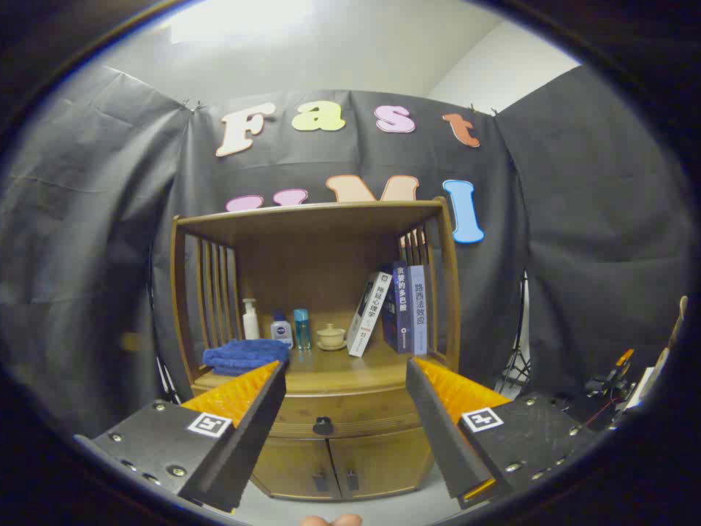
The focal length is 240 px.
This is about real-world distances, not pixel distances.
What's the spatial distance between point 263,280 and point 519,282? 107.8 cm
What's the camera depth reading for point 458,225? 88.7 cm
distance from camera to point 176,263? 38.0 cm
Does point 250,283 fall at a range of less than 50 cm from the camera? No
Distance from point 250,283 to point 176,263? 35.2 cm
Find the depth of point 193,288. 72.9 cm
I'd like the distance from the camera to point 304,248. 75.4 cm
